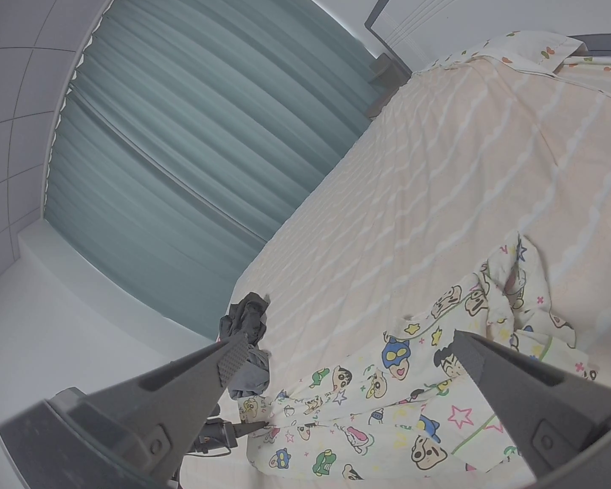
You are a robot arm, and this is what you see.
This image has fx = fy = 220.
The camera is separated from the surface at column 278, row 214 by 1853mm.
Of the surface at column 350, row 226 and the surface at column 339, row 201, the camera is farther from the surface at column 339, row 201.
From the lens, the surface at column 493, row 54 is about 252mm away.
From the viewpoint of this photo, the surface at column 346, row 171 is 1031mm away.
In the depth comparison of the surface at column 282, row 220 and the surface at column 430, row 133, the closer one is the surface at column 430, row 133.
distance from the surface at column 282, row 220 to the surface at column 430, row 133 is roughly 1527mm
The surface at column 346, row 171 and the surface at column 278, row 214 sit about 933mm from each other.
